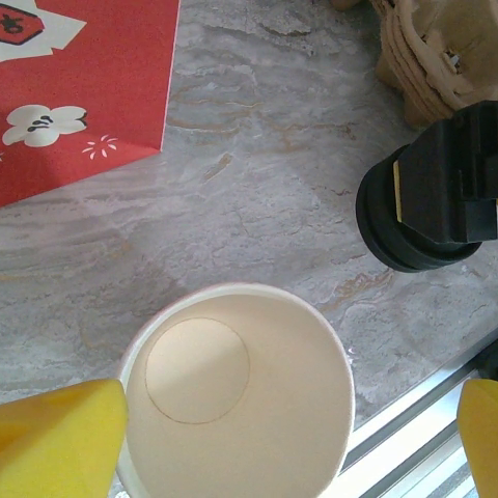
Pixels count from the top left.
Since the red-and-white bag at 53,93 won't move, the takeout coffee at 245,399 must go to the left in the image to meet it.
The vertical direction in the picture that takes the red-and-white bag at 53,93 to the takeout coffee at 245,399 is down.
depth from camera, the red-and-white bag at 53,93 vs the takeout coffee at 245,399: closer
